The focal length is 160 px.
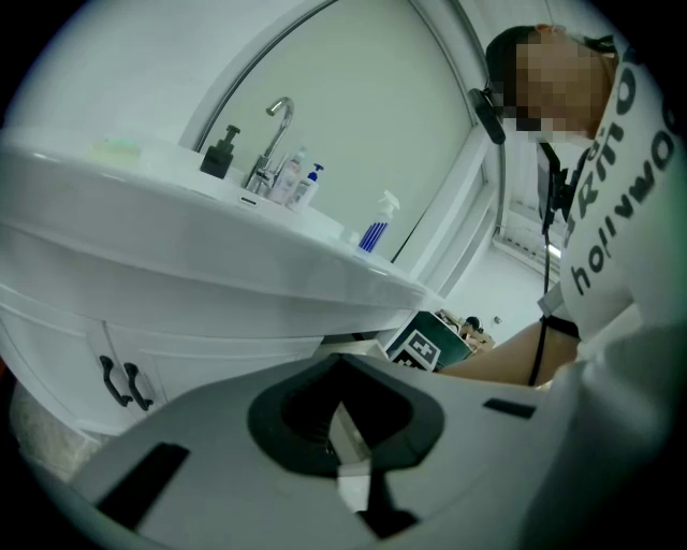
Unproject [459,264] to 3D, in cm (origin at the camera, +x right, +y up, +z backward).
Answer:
(214.8, 17.1, -256.6)

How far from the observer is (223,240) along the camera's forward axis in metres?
0.076

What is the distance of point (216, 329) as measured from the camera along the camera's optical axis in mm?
145

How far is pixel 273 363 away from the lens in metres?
0.228

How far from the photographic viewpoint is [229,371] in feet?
0.607

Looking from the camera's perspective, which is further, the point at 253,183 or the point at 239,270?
the point at 253,183

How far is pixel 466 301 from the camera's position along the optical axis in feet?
10.963

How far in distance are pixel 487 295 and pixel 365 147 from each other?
13.889 ft

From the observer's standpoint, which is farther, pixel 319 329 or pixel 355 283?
pixel 319 329

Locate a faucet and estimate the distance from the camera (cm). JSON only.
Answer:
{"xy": [274, 140], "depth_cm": 35.8}

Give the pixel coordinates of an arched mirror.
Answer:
(354,118)

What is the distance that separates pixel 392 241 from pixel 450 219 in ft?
2.083

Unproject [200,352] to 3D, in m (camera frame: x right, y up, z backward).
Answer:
(-0.167, -0.093, -0.145)

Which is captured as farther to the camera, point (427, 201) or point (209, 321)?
point (427, 201)

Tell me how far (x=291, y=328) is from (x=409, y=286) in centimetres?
19.0

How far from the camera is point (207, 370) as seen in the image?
162mm

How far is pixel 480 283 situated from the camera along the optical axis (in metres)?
3.195

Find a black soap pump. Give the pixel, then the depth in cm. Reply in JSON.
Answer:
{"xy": [220, 153], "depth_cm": 29.0}

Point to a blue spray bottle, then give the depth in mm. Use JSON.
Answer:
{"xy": [376, 226], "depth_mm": 582}

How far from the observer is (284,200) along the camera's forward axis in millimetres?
476

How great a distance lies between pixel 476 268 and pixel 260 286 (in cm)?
452.6
